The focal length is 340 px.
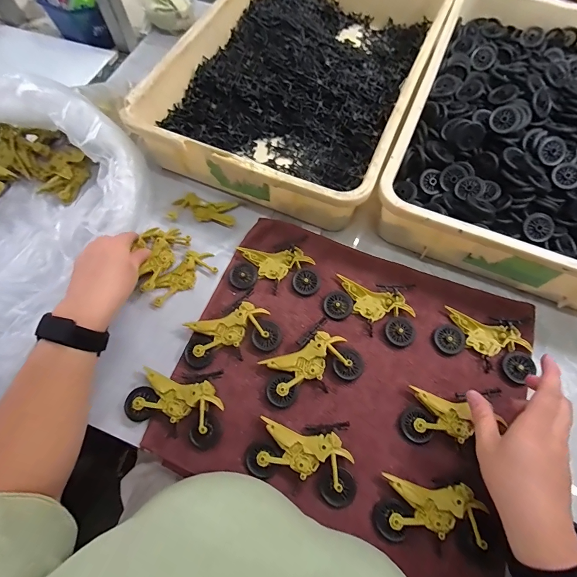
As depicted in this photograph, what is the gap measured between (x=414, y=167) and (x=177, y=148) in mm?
338

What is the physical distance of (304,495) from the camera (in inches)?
13.83

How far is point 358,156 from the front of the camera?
51.5 cm

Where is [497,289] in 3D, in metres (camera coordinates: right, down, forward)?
(0.283, 0.001, 0.455)

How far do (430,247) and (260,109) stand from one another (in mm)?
343

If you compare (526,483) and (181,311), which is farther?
(181,311)

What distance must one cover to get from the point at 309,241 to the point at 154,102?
30.9 cm

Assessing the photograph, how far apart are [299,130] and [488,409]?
46.8cm

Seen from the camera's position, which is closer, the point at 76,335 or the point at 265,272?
the point at 76,335

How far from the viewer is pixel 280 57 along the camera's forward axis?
54.0 centimetres

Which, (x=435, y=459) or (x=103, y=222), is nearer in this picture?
(x=435, y=459)

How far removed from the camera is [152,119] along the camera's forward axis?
49.9 centimetres

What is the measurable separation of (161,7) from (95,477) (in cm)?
97.5

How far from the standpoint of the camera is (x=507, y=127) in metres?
0.461

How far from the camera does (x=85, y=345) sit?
1.130ft

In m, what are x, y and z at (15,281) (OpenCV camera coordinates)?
(-0.344, -0.009, 0.423)

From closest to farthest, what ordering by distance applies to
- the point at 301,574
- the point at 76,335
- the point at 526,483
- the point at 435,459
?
the point at 301,574 → the point at 526,483 → the point at 76,335 → the point at 435,459

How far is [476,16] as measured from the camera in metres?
0.601

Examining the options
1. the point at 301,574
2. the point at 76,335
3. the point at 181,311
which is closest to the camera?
the point at 301,574

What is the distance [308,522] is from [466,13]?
2.681ft

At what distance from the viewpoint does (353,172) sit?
499mm

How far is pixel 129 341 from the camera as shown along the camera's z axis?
0.430m

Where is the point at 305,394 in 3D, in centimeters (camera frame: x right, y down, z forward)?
(2.0, 12.5, 39.9)
